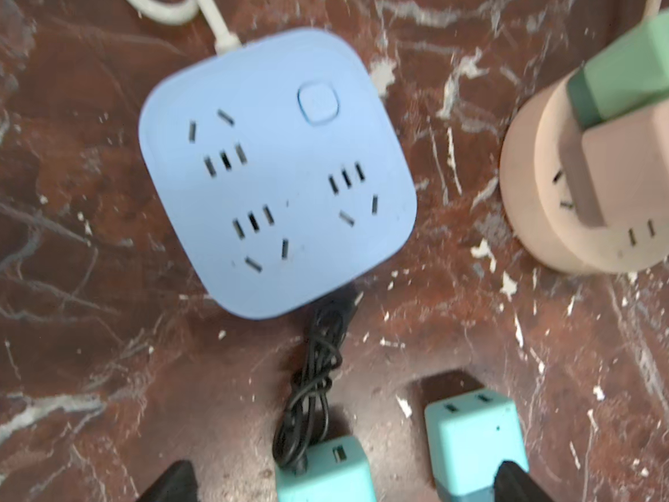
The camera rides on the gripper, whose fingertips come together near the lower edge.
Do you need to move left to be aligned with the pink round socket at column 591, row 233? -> no
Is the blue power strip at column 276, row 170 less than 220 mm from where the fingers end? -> yes
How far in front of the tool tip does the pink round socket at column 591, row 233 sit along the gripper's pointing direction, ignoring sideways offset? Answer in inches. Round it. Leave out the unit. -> 4
